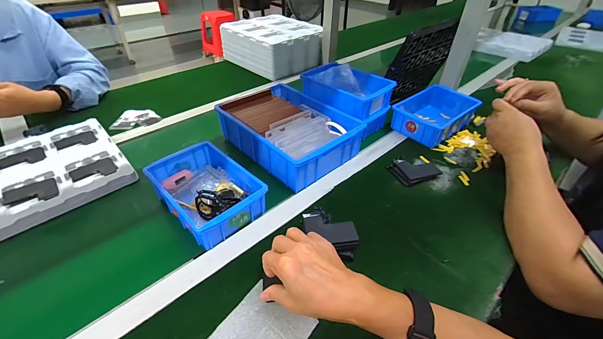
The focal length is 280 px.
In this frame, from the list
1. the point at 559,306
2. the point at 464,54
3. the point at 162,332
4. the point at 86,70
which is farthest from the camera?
the point at 86,70

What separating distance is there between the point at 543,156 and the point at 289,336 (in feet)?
1.62

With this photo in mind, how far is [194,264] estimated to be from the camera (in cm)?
42.7

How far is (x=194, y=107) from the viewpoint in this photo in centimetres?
82.3

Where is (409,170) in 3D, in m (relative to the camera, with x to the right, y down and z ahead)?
(0.224, 0.003, 0.591)

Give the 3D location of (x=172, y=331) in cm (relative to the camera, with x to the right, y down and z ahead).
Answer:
(-16.3, 20.4, 35.8)

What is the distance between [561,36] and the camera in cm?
168.5

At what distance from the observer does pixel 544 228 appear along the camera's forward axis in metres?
0.42

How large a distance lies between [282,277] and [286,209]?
8.13 inches

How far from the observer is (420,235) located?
47.2 centimetres

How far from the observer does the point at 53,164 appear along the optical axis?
23.02 inches

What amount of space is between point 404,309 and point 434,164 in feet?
1.35

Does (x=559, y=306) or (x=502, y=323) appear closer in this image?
(x=559, y=306)

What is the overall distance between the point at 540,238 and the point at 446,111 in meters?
0.46

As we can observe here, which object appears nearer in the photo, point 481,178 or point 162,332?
point 162,332

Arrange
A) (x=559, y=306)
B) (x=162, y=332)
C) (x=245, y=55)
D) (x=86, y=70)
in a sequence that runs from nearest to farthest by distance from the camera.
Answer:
(x=162, y=332) → (x=559, y=306) → (x=86, y=70) → (x=245, y=55)

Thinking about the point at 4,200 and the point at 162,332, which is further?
the point at 4,200

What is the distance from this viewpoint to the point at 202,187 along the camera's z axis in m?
0.54

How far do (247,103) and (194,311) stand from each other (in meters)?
0.46

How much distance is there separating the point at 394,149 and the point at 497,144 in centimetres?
19.7

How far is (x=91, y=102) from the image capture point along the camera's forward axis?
0.79 metres

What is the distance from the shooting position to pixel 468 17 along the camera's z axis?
652mm

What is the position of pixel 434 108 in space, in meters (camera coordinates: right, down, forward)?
(0.382, -0.175, 0.815)
